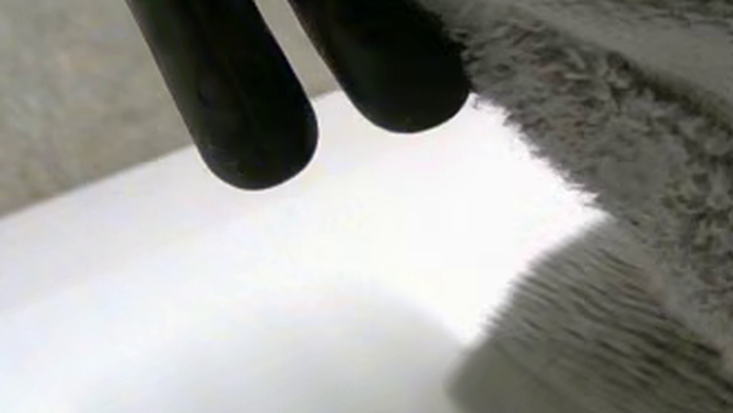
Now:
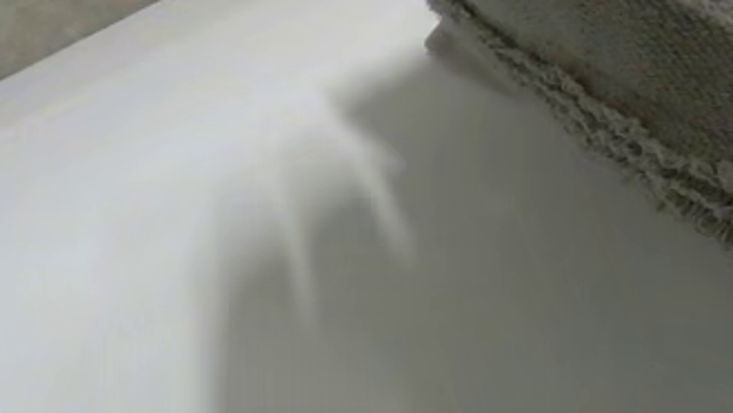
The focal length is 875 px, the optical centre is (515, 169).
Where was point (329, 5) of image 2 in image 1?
[262, 247]
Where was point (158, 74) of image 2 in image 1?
[34, 315]
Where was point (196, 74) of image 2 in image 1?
[86, 324]
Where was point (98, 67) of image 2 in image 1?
out of view
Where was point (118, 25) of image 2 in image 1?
out of view
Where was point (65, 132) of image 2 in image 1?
out of view
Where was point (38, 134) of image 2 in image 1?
out of view
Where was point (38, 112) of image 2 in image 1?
out of view
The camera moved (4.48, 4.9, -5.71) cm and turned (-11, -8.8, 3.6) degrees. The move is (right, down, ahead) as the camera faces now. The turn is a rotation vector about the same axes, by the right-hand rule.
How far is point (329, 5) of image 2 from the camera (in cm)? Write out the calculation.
Same point in image 1: (262, 247)
Lens distortion: small
With the camera's turn undone = (262, 247) rotated by (11, 8.8, -3.6) degrees = (403, 90)
Parallax in y = 90 − 5 = 85 px
Pixels from centre = 90 − 169 = -79 px
Depth = (focal length × move down − pixels from centre × move ahead) / parallax = (875 × 4.9 − (-79) × (-5.71)) / 85 = (4287.5 − 451.09) / 85 = 3836.41 / 85 = 45.1 cm
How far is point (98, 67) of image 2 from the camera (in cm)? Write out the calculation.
Same point in image 1: out of view, so can't triangulate
Depth by eye ≈ 49.6 cm
